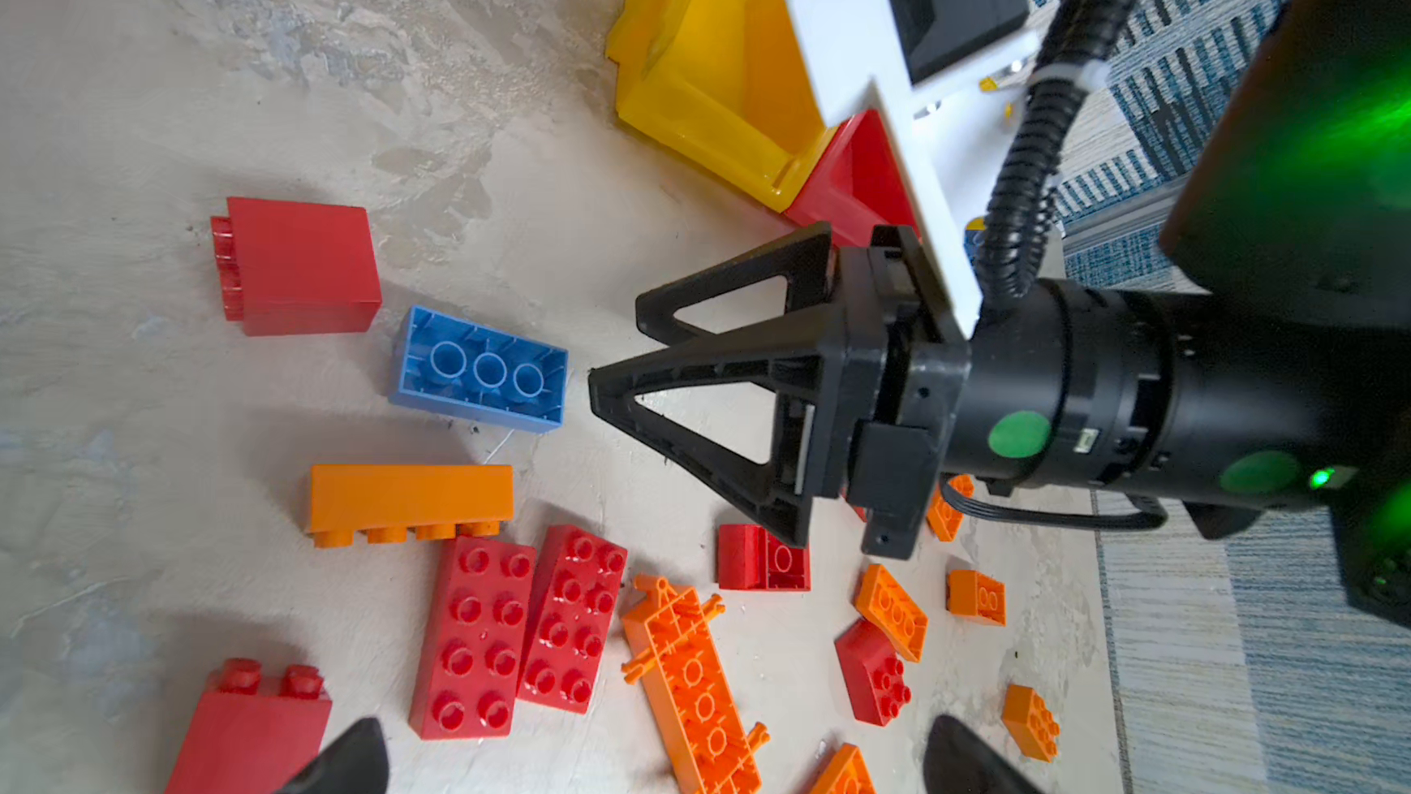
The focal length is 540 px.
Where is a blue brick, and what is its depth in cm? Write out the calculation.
Pixel: (487, 375)
Edges: (398, 353), (564, 388)
Apparent size = √((564 - 398)² + (388 - 353)²) = 170 px
Actual size ≈ 6.4 cm
Depth = focal length × actual size / apparent size = 540 × 6.4 / 170 = 20.3 cm
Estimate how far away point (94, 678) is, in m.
0.151
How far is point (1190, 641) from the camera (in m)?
0.595
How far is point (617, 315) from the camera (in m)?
0.277
